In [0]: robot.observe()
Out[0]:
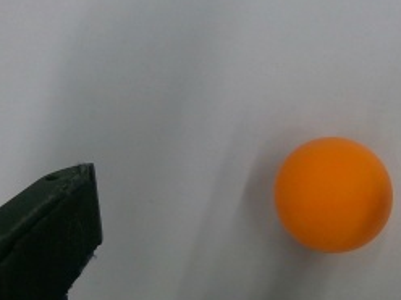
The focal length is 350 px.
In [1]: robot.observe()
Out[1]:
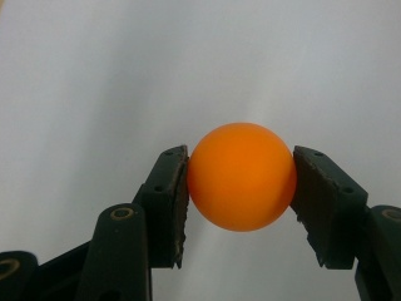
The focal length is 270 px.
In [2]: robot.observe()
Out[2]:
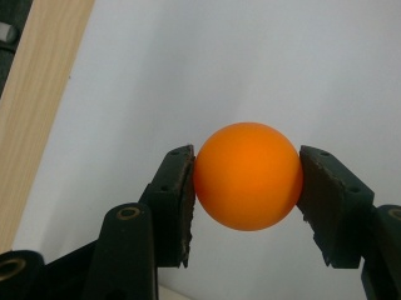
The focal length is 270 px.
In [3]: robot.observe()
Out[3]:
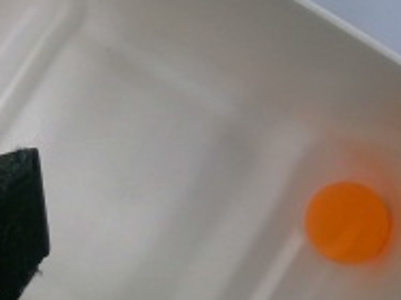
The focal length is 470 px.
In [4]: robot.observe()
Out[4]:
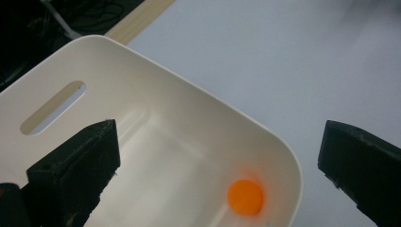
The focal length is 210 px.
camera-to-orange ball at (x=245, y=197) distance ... 24.5 cm
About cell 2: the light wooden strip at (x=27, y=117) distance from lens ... 34.3 cm
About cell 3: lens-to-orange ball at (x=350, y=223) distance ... 24.4 cm
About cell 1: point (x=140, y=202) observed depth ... 7.3 cm
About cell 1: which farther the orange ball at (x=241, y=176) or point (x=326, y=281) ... point (x=326, y=281)
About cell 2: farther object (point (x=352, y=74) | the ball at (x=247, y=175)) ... point (x=352, y=74)
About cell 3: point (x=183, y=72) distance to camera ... 26.4 cm
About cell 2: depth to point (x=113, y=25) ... 29.8 cm
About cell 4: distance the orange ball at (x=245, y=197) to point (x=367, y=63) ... 30.2 cm
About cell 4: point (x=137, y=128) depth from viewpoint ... 32.6 cm
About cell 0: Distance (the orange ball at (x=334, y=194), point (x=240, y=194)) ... 5.1 cm
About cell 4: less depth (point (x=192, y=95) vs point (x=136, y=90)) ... point (x=192, y=95)
